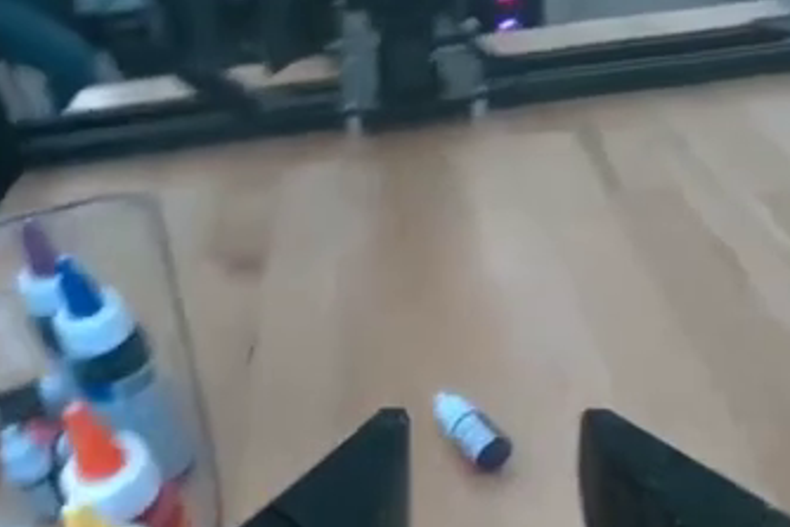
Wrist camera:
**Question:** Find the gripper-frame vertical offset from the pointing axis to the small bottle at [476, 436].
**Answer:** 11.2 cm down

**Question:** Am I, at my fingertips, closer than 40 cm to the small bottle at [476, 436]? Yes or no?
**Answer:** Yes

